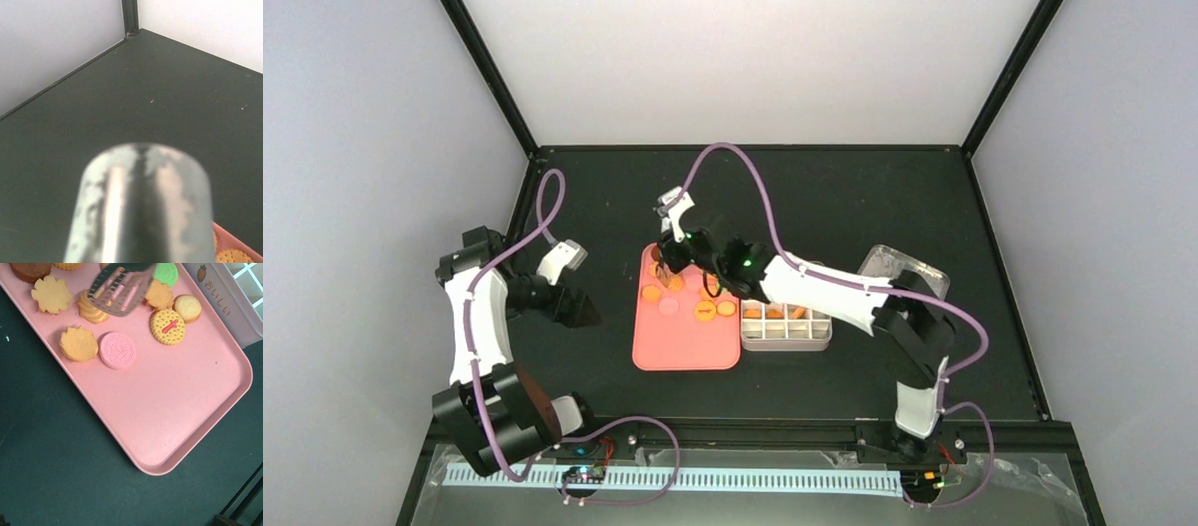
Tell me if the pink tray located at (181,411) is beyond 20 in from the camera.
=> No
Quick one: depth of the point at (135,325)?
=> 12 in
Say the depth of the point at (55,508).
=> 9 in
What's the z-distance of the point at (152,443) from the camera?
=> 11 in
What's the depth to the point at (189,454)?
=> 12 in
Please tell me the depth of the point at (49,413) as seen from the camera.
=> 9 in
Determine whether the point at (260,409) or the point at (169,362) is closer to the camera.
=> The point at (169,362)
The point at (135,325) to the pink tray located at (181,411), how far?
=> 5 in
